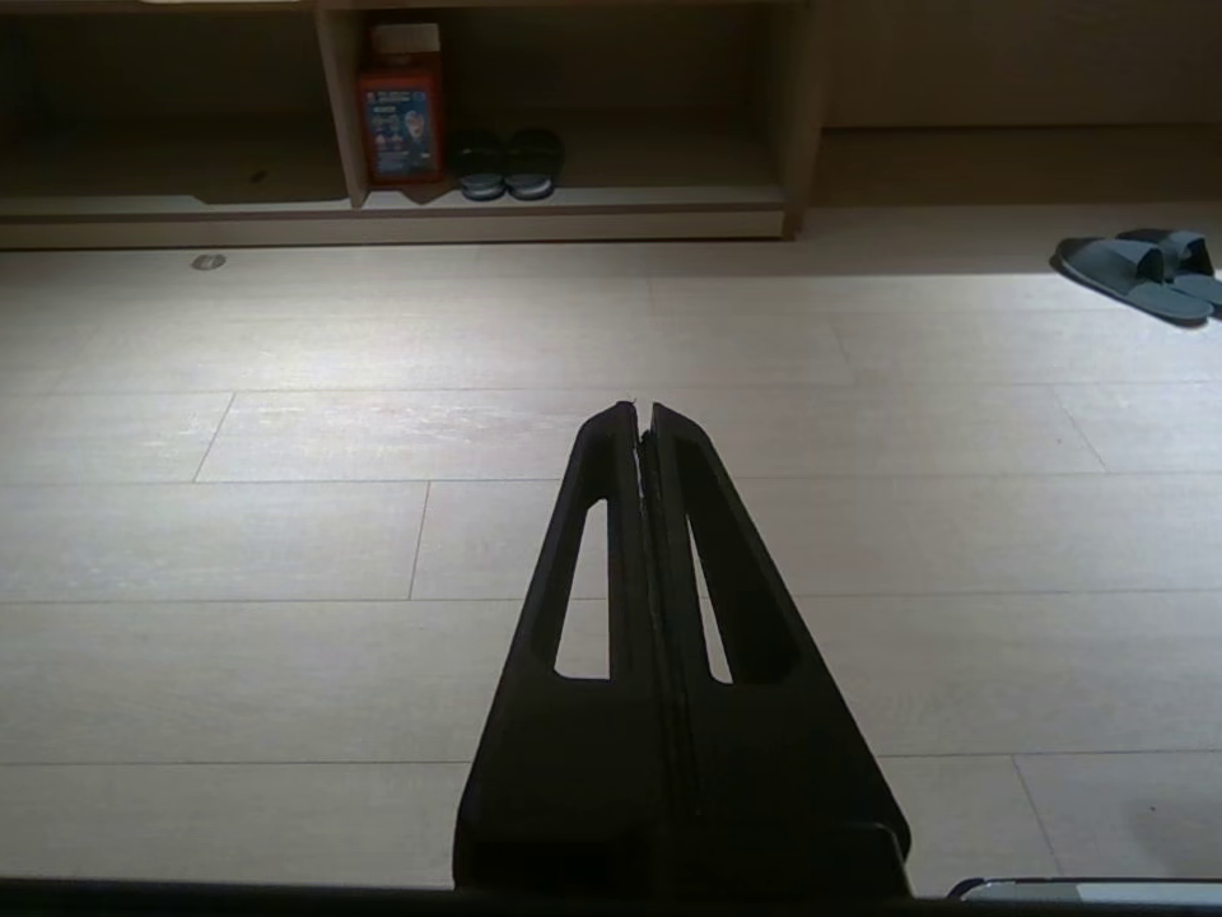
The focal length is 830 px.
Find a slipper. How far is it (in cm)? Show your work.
Pixel: (1116, 265)
Opposite edges: (1125, 301), (1150, 244)
Span in pixels = sqrt((1150 - 1125)^2 + (301 - 244)^2) = 62 px
True span: about 10.0 cm
Distance = focal length * true span / span in pixels = 830 * 10.0 / 62 = 133.9 cm
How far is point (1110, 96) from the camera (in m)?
1.905
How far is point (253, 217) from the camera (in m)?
1.521
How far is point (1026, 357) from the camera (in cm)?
127.9
